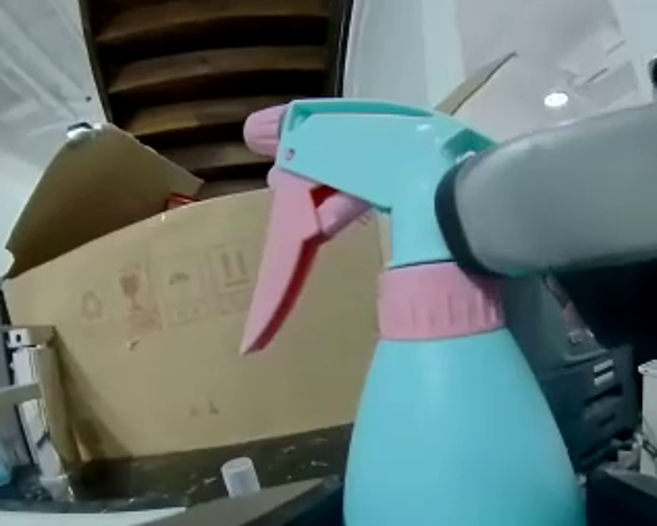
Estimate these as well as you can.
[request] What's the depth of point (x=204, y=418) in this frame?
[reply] 14.2 in
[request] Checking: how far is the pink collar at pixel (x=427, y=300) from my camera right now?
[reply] 2.8 in
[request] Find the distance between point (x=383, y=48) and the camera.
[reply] 42.0 in
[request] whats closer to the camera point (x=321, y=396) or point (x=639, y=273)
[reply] point (x=639, y=273)
